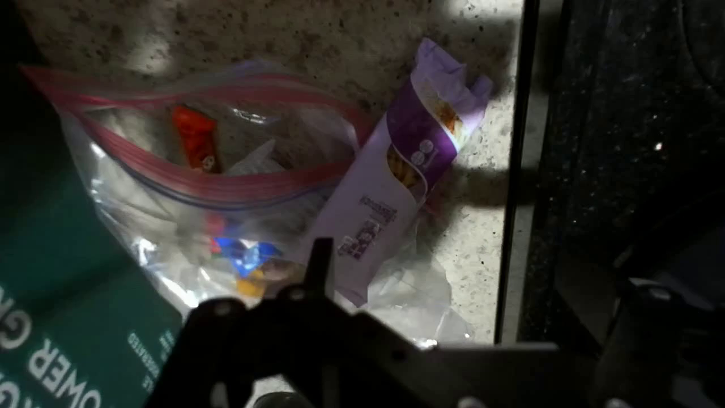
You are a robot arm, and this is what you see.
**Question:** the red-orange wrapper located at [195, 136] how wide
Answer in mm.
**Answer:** 22 millimeters

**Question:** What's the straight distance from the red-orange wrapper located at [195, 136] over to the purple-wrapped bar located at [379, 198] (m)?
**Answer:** 0.129 meters

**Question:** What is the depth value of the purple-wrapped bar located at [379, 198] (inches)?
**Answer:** 9.4 inches

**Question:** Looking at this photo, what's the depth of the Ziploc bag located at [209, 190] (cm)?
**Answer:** 28.7 centimeters

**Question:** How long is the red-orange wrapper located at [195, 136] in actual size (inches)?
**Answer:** 1.6 inches

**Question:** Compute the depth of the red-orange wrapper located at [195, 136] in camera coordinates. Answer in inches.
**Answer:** 10.6 inches

